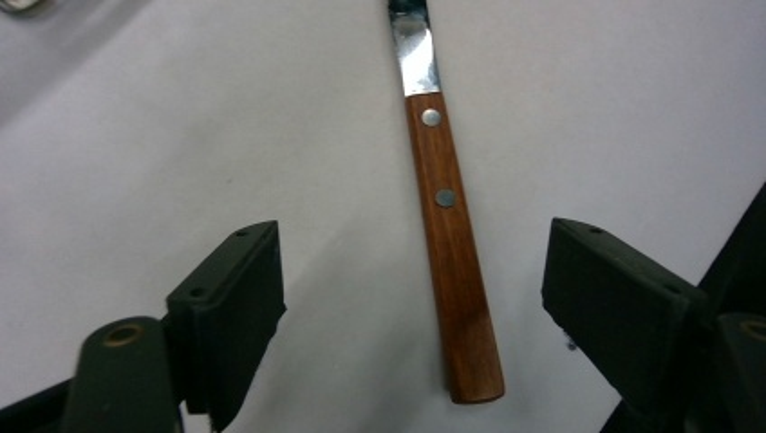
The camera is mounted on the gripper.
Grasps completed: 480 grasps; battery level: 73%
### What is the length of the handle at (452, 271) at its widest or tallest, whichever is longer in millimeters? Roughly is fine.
97 millimeters

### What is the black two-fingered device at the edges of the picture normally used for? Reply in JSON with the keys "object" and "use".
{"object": "gripper", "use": "grasping and holding objects"}

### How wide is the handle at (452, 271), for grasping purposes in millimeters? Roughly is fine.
14 millimeters

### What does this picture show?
It shows a wooden-handled metal utensil lying on a pale surface between the open black fingers of a gripper.

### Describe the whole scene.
A utensil with a brown wooden handle and a shiny metal upper part lies on a plain whitish surface. Two black gripper fingers reach in from the left and right, with the handle in the gap between them. Part of a shiny object shows in the top left corner.

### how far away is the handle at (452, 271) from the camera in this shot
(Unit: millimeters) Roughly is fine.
118 millimeters

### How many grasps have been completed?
480 grasps

